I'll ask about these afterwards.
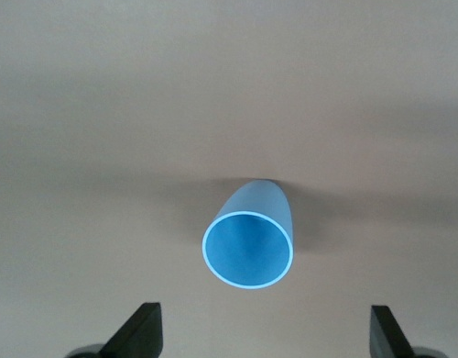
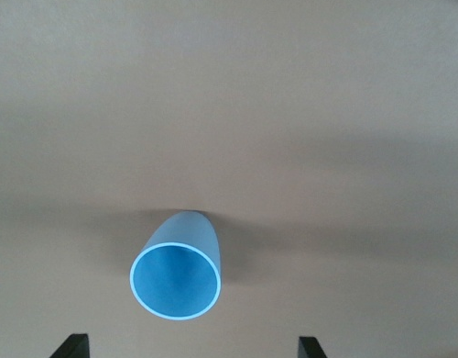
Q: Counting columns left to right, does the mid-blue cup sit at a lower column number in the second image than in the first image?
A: yes
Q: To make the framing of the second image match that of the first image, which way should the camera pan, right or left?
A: left
